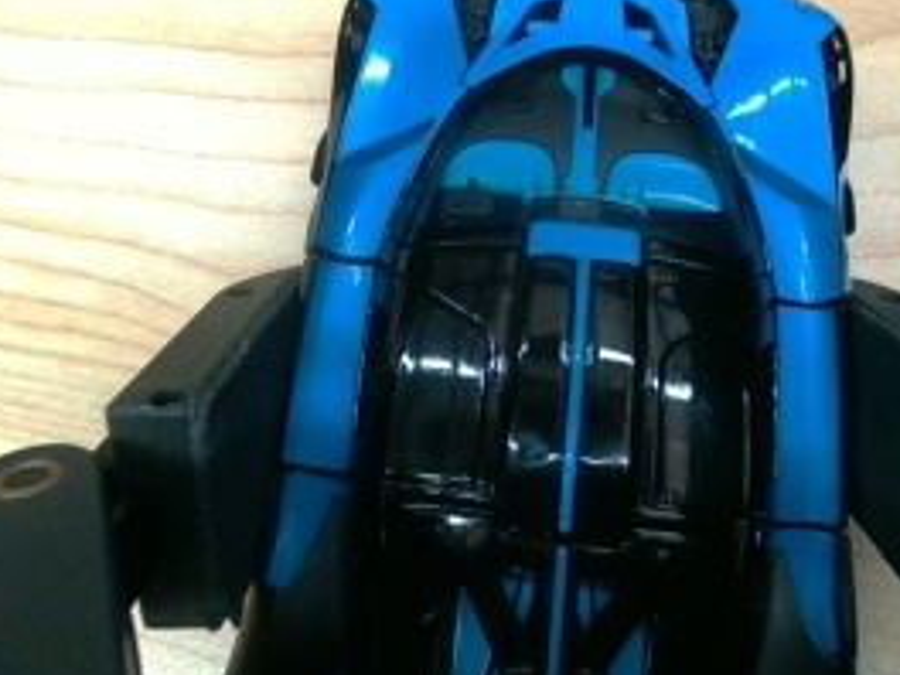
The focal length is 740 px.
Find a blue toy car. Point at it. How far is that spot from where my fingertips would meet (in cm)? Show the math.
Where the fingertips would meet: pixel (538, 328), depth ≈ 11.2 cm
Blue toy car: pixel (557, 530), depth ≈ 7.3 cm
Ahead = object depth − fingertip depth = 7.3 − 11.2 = -3.9 cm
Right of the fingertips ≈ -0.1 cm
Down from the fingertips ≈ 1.8 cm
Straight-line distance = √(ahead² + right² + down²) = √((-3.9)² + (-0.1)² + 1.8²) = 4.3 cm
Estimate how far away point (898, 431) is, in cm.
7.5
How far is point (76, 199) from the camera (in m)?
0.119
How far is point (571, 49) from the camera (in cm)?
8.3
